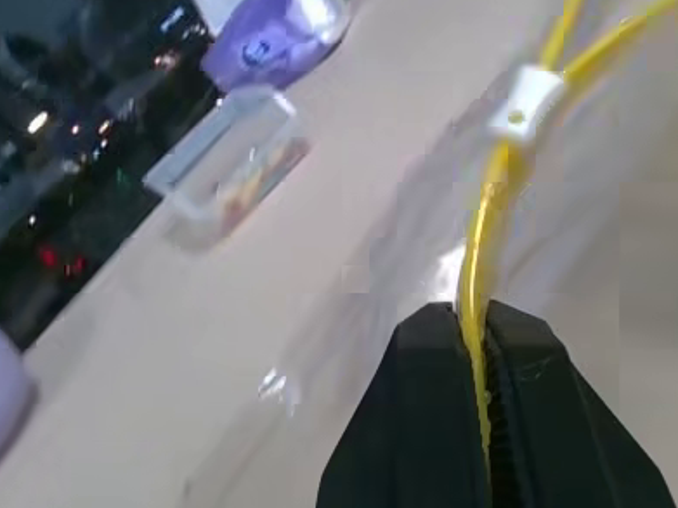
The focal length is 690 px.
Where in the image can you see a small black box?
Can't see any small black box
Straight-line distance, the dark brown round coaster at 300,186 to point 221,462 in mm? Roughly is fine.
Not in the image
What depth does the camera see point 479,453 at in mm? Roughly is fine.
About 63 mm
Give a pixel on a white slider, and its distance along the optical axis in mm.
528,108, 91 mm
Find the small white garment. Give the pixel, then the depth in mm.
Not in frame
Which sits further from the lens, point 288,132 or point 635,463?
Point 288,132
